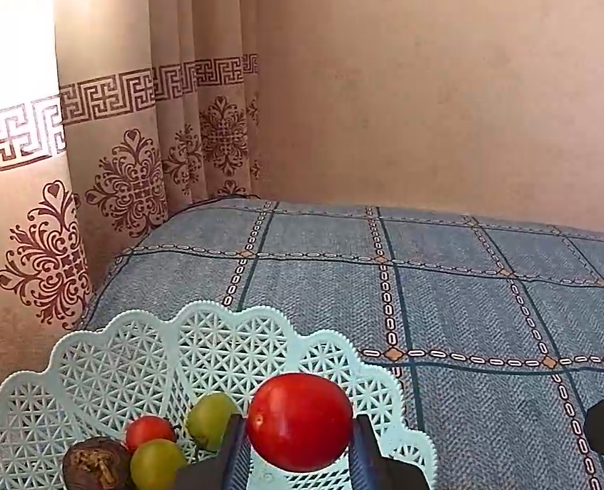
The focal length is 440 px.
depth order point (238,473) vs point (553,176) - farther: point (553,176)
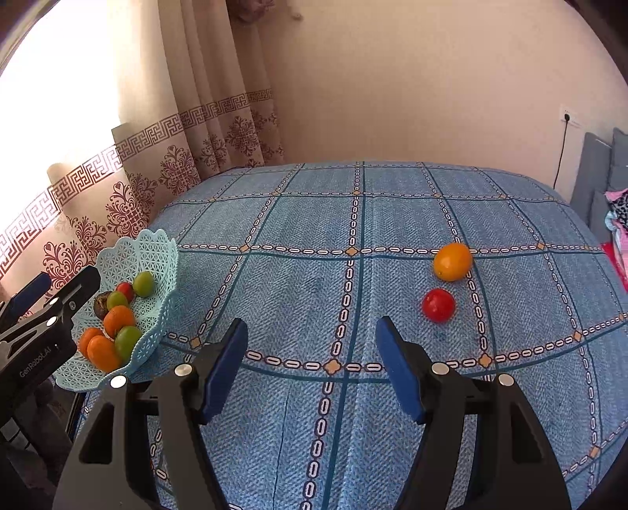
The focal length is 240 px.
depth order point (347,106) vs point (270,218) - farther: point (347,106)
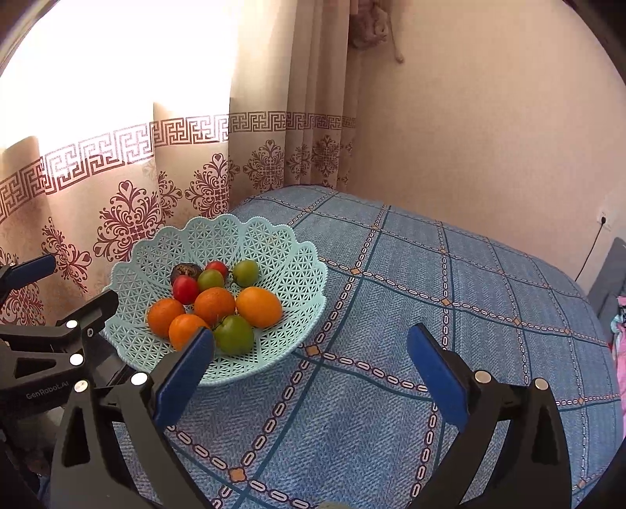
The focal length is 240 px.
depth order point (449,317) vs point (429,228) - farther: point (429,228)
